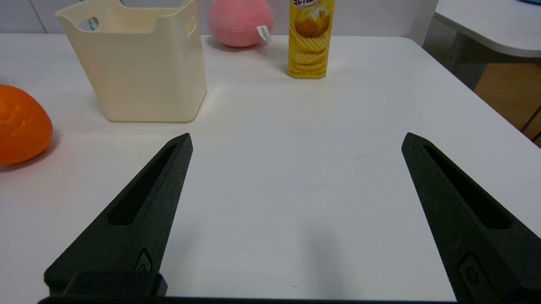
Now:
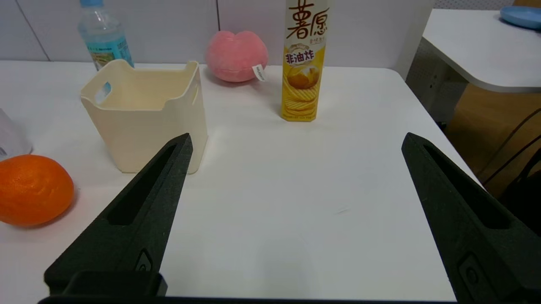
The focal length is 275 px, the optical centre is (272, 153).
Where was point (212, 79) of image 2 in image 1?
[215, 45]
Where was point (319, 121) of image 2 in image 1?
[330, 78]
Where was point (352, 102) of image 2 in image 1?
[365, 63]
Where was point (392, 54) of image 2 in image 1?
[407, 20]
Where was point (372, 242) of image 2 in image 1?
[398, 186]
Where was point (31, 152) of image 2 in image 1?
hidden
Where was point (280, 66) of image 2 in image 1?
[286, 35]
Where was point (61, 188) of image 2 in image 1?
[35, 123]
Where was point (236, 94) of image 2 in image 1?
[239, 57]
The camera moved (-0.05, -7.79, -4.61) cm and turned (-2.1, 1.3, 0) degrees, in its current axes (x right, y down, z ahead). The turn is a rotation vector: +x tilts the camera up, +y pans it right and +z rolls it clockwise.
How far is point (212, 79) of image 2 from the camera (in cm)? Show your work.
Same point in image 1: (215, 45)
Lens distortion: small
With the camera's turn undone = (215, 45) rotated by (2.1, -1.3, 0) degrees = (208, 33)
Parallax in y = 33 - 79 = -46 px
Pixels from centre = 33 - 153 = -120 px
Depth = (focal length * move down - pixels from centre * move ahead) / parallax = (275 * (-7.79) - (-120) * (-4.61)) / (-46) = (-2142.25 - 553.2) / (-46) = -2695.45 / (-46) = 58.6 cm
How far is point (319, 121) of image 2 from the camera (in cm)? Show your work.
Same point in image 1: (330, 78)
Lens distortion: small
With the camera's turn undone = (330, 78) rotated by (2.1, -1.3, 0) degrees = (324, 67)
Parallax in y = 67 - 121 = -54 px
Pixels from centre = 67 - 153 = -86 px
Depth = (focal length * move down - pixels from centre * move ahead) / parallax = (275 * (-7.79) - (-86) * (-4.61)) / (-54) = (-2142.25 - 396.46) / (-54) = -2538.71 / (-54) = 47.0 cm
